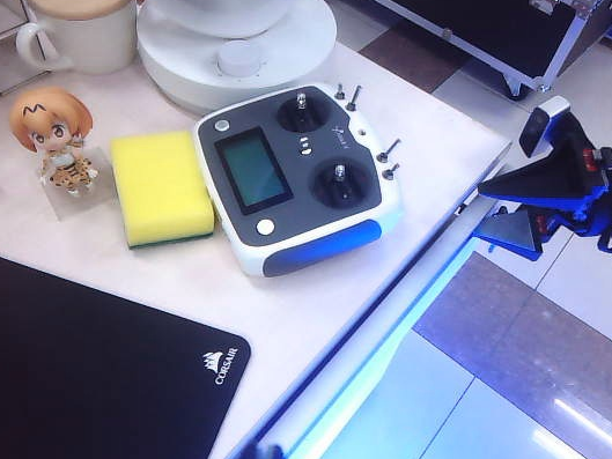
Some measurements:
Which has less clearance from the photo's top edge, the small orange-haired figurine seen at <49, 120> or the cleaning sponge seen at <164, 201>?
the small orange-haired figurine
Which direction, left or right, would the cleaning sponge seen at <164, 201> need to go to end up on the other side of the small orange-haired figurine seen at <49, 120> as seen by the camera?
left
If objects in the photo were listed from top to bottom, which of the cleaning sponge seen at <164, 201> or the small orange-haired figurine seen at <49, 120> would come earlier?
the small orange-haired figurine
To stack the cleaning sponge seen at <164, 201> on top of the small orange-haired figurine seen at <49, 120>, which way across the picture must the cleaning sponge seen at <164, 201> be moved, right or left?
left
